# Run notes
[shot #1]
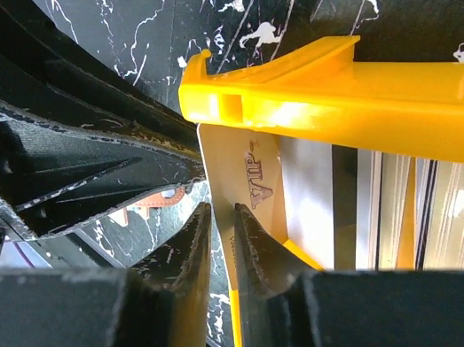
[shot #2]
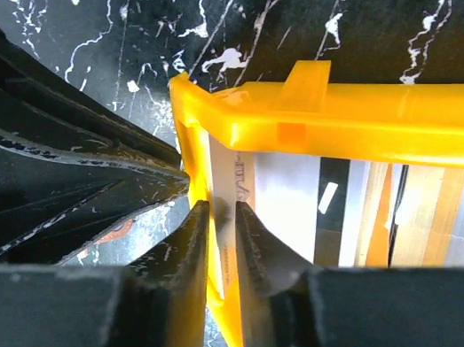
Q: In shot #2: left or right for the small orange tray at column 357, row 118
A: right
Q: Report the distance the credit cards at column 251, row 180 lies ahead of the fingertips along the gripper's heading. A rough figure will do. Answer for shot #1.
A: Looks like 1 cm.
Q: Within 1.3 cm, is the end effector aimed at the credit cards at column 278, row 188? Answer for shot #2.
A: No
